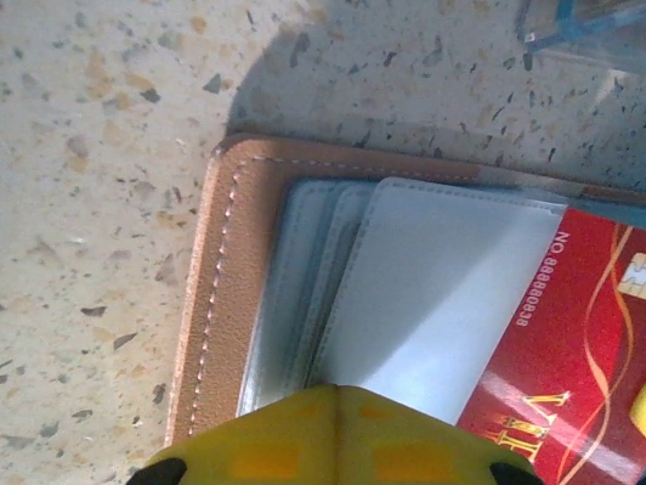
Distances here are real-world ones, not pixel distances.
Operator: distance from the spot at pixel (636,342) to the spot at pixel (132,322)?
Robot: Around 0.121 m.
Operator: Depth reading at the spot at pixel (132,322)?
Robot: It's about 0.075 m away.
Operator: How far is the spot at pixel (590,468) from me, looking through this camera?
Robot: Roughly 0.134 m.
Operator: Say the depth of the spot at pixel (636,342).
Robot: Approximately 0.121 m.
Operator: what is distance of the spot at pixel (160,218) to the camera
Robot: The depth is 0.069 m.
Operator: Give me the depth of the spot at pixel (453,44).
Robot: The spot at pixel (453,44) sits about 0.084 m away.
